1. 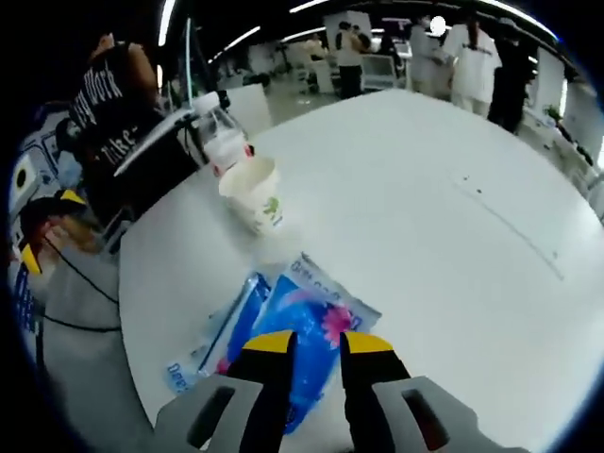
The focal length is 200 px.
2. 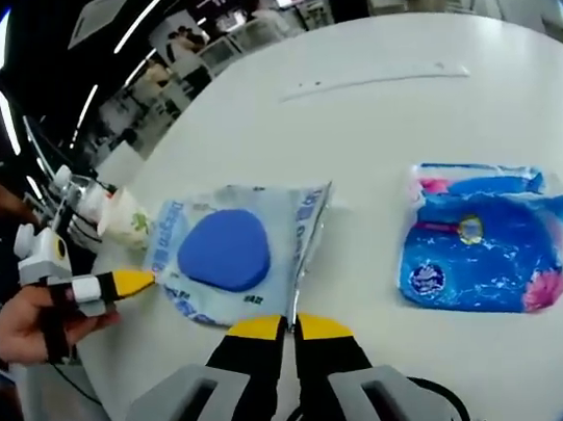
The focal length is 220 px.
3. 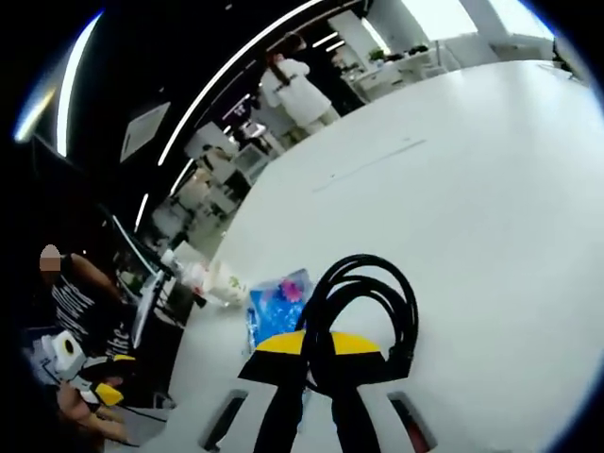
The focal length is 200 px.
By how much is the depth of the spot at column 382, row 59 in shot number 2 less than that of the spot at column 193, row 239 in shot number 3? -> 3.972m
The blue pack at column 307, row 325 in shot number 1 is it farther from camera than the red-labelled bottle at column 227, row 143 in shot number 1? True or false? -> false
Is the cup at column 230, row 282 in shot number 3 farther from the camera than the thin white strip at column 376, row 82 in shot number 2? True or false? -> true
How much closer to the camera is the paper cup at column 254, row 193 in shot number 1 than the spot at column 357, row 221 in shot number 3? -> 0.127m
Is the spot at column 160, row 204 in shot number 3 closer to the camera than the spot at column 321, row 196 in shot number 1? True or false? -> false
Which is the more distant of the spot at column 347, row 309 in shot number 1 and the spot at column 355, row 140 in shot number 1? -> the spot at column 355, row 140 in shot number 1
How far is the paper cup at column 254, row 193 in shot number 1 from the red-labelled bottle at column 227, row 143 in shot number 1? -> 0.084m
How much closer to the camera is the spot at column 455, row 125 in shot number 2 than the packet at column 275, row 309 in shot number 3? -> 0.111m
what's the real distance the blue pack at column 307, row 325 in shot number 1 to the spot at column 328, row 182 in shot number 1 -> 0.219m
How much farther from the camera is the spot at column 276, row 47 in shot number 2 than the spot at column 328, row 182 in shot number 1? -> 0.378m
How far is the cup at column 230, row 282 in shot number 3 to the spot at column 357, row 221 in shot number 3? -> 0.252m
